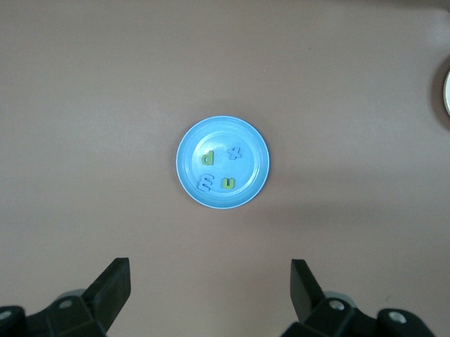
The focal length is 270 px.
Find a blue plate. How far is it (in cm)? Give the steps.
Position in the image: (222, 154)
Opposite edges: (176, 162), (268, 162)
Size in the image = 268 - 176 = 92 px
Actual size: about 19.8 cm
Depth = focal length * actual size / size in the image = 270 * 19.8 / 92 = 58.1 cm
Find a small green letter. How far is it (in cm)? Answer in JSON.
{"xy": [208, 158], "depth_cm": 60.2}
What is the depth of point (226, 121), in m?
0.59
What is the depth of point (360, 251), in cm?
63.0
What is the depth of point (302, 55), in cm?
59.7
